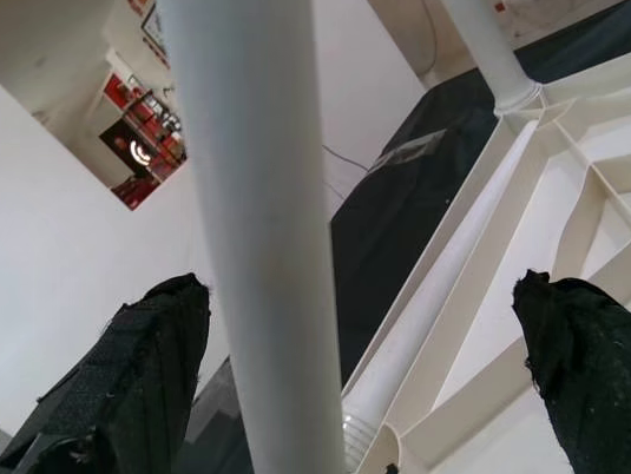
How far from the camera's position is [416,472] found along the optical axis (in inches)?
11.24

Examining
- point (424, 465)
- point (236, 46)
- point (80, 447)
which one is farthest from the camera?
point (424, 465)

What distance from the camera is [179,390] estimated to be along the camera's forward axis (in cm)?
8.4

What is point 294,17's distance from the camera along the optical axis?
0.086 m

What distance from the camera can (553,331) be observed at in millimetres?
87

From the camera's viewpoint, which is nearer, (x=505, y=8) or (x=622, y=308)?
(x=622, y=308)

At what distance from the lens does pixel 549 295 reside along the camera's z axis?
8.9cm

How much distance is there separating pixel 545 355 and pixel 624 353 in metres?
0.023

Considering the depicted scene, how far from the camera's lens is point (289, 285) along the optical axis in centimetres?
8.7

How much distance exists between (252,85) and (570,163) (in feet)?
1.370

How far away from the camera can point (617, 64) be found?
1.441 feet

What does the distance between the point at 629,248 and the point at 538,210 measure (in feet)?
0.454

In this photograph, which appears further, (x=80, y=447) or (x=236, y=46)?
(x=236, y=46)

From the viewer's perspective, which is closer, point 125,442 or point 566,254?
point 125,442

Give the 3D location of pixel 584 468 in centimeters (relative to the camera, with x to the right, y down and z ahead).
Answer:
(4.5, 3.8, 7.8)

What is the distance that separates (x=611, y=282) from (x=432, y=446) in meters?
0.145

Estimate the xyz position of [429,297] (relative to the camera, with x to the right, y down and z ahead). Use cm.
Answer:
(9.5, 5.1, 39.3)

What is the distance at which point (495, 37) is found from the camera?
53.2cm

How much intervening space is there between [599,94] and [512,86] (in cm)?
9.4

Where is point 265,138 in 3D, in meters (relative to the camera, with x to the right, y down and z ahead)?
(-0.009, -0.018, 0.088)

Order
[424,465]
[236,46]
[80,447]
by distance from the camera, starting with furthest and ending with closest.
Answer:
1. [424,465]
2. [236,46]
3. [80,447]

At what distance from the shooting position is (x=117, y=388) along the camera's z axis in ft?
0.215

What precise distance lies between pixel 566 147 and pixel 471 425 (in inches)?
11.29
